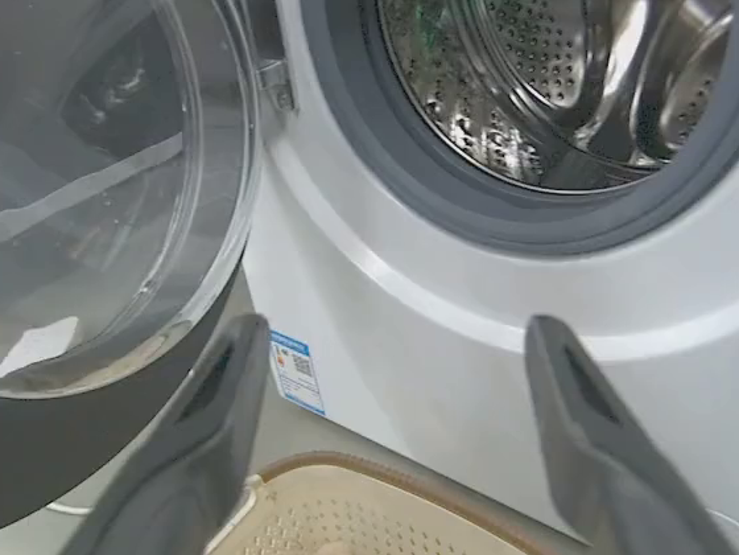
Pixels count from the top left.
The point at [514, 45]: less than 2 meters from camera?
yes

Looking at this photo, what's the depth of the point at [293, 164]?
0.599 meters

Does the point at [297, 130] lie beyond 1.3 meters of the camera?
no

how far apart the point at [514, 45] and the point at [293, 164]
0.365 meters

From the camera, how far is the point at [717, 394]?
0.423 meters

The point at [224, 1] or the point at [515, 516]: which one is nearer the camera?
the point at [224, 1]

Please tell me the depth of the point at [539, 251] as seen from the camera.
0.483 meters

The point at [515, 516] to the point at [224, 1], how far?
0.536 meters

